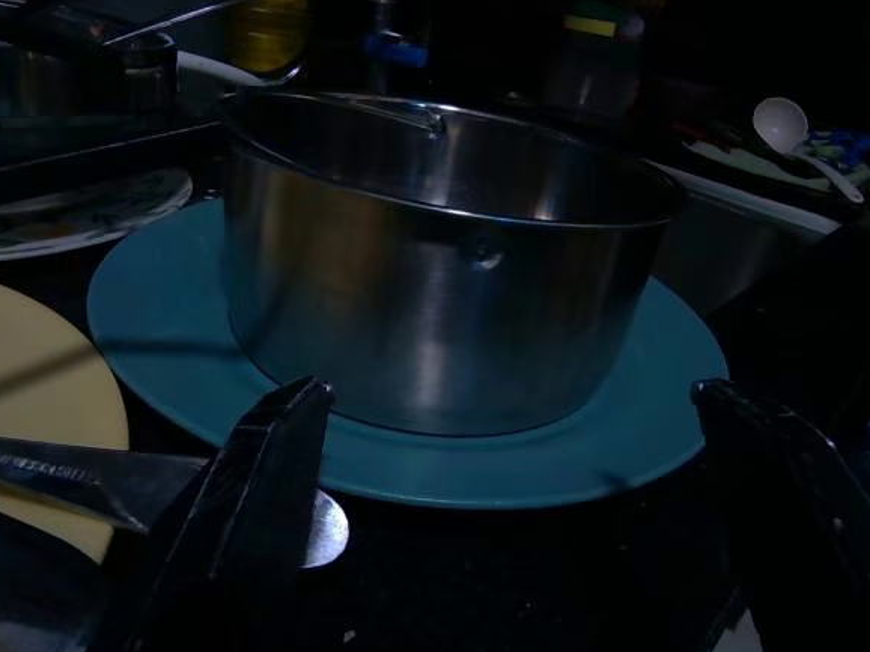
1. Should the camera swing left or right to bring the teal plate seen at (155, 298) toward the centre of the view?
A) left B) right
A) left
2. After a vertical flip (top swapped with bottom), which half of the image would the yellow plate seen at (51, 389) be in, left or right?
A) right B) left
B) left
